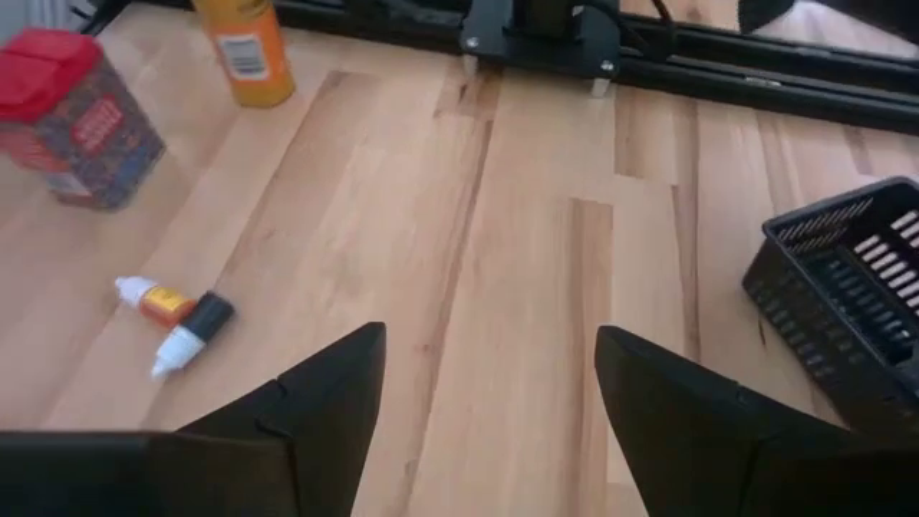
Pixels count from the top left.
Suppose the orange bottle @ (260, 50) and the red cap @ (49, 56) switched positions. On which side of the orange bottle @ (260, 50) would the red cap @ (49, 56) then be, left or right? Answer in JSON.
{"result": "right"}
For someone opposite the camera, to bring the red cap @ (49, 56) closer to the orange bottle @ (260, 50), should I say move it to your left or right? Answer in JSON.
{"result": "left"}
